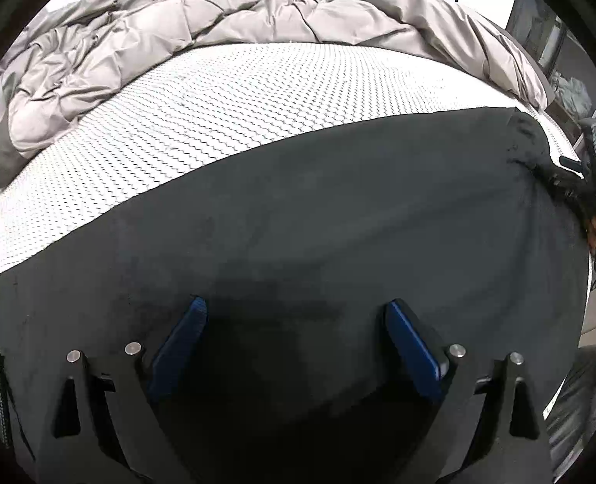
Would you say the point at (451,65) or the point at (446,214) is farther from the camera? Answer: The point at (451,65).
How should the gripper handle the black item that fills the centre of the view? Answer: It should gently pinch a loose edge or fold of the fabric and lift it slowly.
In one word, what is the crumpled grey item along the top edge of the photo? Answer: Blanket
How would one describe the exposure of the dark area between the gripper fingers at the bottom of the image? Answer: Dim and shadowed, with little visible detail.
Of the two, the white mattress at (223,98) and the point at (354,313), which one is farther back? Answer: The white mattress at (223,98).
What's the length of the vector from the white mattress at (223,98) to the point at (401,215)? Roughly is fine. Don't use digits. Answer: Twenty-two centimetres.
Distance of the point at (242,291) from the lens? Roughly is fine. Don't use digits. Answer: Twelve centimetres.
